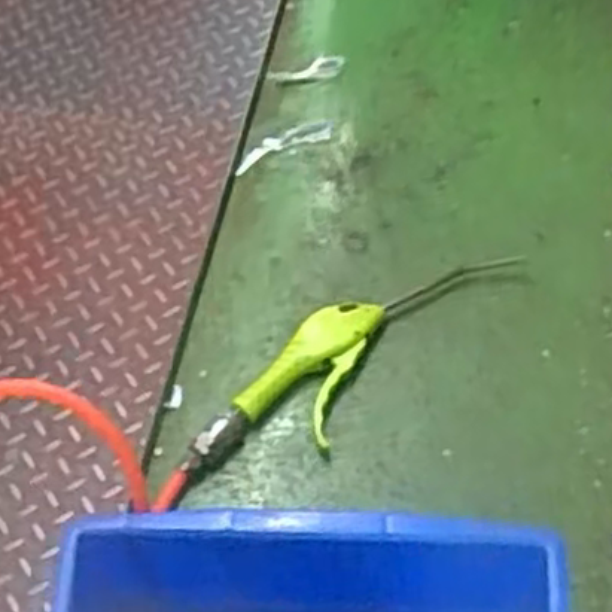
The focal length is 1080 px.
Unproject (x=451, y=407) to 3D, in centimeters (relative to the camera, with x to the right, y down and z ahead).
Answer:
(9.9, 6.9, 73.2)

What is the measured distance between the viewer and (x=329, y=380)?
2.439ft

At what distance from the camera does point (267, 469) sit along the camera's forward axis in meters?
0.712

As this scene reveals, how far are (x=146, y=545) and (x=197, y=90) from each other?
92.2 centimetres

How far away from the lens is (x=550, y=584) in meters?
0.569

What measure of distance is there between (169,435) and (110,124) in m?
0.765

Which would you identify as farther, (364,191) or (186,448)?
(364,191)

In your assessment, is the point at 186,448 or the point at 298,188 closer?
the point at 186,448

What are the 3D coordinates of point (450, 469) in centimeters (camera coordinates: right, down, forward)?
(9.5, 10.7, 70.6)

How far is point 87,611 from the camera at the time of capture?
63.4cm

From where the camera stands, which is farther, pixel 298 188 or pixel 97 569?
pixel 298 188

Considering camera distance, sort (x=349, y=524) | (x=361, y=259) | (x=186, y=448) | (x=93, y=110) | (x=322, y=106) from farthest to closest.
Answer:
(x=93, y=110), (x=322, y=106), (x=361, y=259), (x=186, y=448), (x=349, y=524)

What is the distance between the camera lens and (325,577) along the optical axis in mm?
617

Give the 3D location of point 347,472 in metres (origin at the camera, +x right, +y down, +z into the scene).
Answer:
(0.028, 0.110, 0.710)

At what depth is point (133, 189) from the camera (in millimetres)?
1351

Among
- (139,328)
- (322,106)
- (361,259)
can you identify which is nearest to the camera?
(361,259)

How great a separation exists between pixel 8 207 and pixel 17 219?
0.018 metres

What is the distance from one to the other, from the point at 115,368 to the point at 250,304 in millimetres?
457

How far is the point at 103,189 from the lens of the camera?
1.349m

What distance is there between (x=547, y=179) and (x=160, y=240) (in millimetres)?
585

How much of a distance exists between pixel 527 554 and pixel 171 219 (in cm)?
82.7

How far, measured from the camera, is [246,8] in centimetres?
149.5

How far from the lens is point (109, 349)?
1.209m
